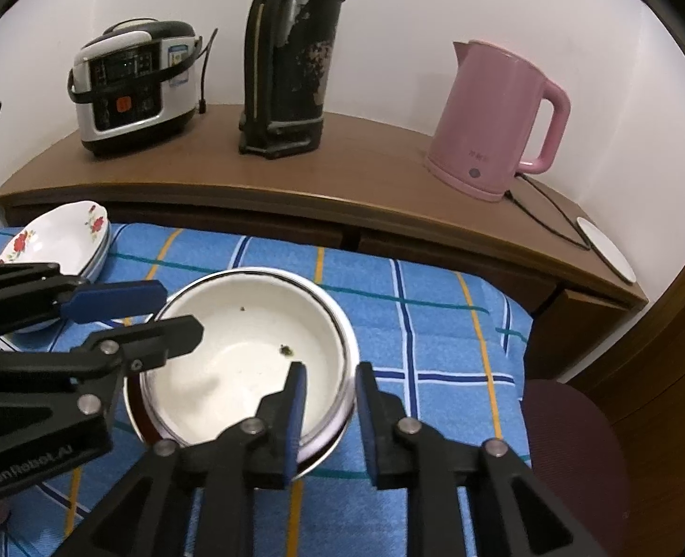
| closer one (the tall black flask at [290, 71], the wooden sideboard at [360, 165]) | The tall black flask. |
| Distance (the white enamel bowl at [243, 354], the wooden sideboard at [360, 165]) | 0.294 meters. |
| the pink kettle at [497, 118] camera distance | 0.308 meters. |
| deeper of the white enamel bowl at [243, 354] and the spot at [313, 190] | The spot at [313, 190]. |
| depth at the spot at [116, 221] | 0.289 meters. |
